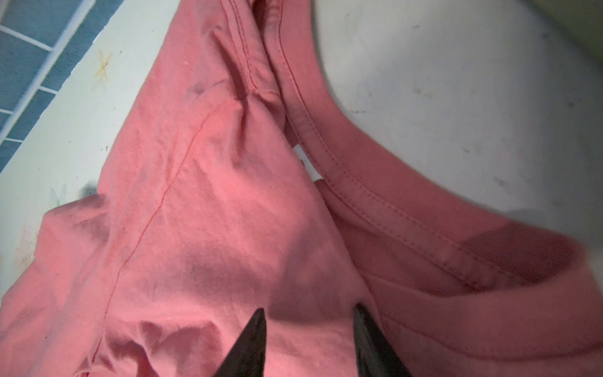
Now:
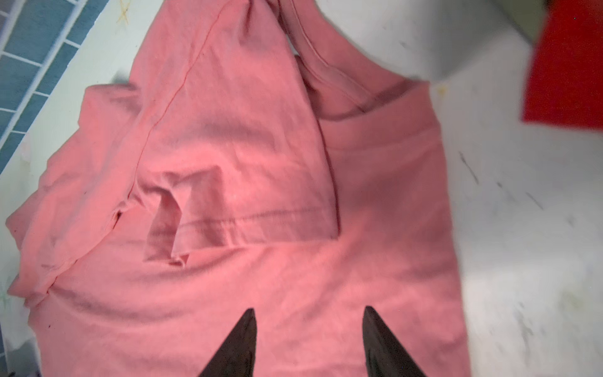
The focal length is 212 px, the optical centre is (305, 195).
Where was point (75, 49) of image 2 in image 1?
[52, 96]
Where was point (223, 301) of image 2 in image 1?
out of view
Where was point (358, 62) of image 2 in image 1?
[425, 198]
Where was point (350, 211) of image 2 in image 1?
out of view
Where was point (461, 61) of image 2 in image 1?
out of view
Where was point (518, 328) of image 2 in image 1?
out of view
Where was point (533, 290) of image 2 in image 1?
out of view
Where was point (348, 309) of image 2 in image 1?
out of view
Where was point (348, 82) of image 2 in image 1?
[409, 227]
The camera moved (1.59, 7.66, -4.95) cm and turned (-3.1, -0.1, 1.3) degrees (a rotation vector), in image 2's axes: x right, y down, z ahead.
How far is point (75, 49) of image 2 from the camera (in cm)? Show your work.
Match in image 1: (52, 96)
Lens distortion: small, but non-square pixels can throw off triangulation
Depth: about 30.3 cm
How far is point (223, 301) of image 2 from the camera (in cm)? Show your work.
Match in image 1: out of view, so can't triangulate
Depth: about 18.6 cm
